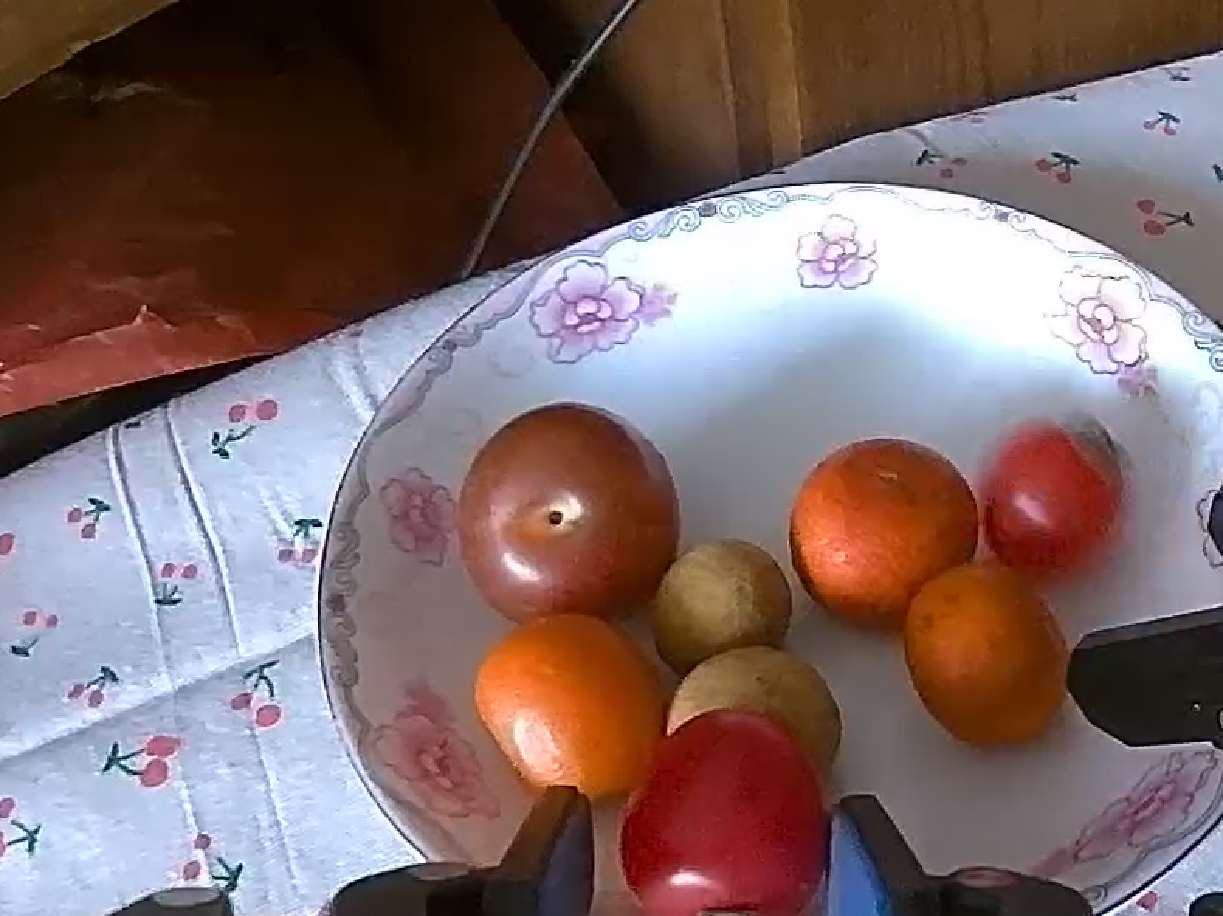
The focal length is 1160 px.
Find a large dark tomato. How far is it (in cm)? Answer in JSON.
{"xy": [564, 506], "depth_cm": 19.8}
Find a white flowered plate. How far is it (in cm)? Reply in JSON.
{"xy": [763, 330], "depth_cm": 26.0}
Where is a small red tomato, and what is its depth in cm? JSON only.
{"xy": [729, 820], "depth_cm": 15.3}
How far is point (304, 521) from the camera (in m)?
0.253
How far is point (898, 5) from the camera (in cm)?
28.2
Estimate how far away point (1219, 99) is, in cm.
30.4
